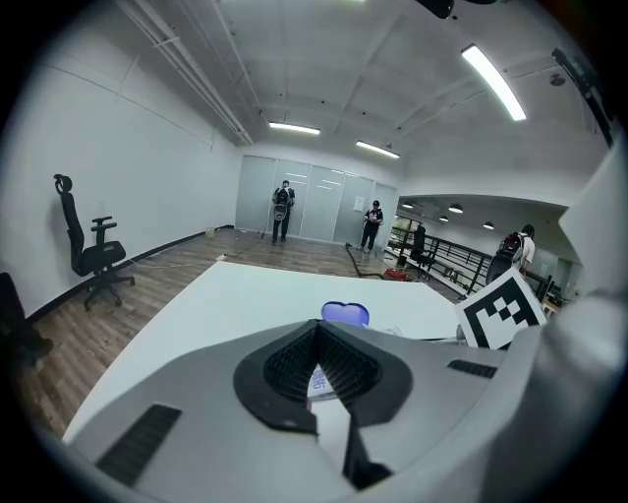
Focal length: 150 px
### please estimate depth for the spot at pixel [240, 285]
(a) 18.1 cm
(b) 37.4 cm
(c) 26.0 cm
(b)

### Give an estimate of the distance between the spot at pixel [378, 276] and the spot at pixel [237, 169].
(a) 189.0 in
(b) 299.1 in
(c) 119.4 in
(a)

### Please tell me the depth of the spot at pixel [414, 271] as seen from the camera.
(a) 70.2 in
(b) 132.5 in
(b)

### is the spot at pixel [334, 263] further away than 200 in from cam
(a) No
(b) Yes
(a)

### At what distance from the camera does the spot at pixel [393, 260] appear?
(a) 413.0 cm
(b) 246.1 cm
(a)

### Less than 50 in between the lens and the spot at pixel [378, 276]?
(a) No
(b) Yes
(a)

